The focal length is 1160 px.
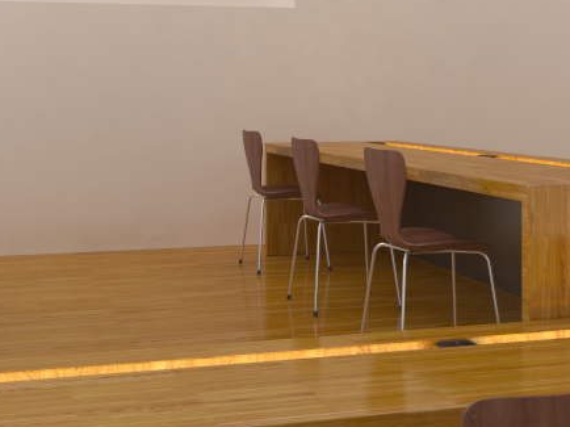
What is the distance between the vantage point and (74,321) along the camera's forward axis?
462cm

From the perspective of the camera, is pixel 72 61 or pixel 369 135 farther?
pixel 369 135

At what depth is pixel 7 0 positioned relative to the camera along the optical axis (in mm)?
6588

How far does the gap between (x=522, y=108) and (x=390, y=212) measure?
144 inches

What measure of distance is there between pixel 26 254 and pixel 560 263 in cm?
390

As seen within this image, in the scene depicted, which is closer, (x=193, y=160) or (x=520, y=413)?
(x=520, y=413)

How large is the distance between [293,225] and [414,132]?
3.75 ft

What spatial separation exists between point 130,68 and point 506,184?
3.59 m

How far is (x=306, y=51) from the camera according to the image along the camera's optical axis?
6824 millimetres

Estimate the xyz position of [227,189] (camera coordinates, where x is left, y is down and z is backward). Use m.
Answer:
(0.33, -0.14, -6.79)

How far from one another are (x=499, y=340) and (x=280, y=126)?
387cm

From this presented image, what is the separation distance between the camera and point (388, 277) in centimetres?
556

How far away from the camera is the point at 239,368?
2.78 m

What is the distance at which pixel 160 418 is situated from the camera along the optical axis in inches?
93.6

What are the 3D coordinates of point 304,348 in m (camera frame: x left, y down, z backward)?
(-0.05, 0.34, -2.98)

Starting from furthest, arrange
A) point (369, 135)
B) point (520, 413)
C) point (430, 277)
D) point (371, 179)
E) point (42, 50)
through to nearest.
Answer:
point (369, 135), point (42, 50), point (430, 277), point (371, 179), point (520, 413)

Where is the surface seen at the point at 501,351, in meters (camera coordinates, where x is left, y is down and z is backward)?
(-0.54, 0.34, -2.91)

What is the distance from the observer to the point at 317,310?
463 centimetres

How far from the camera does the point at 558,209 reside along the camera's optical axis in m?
3.30

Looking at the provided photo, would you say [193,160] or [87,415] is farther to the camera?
[193,160]

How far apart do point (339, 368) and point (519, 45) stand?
15.8 ft

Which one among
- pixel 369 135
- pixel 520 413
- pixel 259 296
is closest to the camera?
pixel 520 413

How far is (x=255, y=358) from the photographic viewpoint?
2.94 m
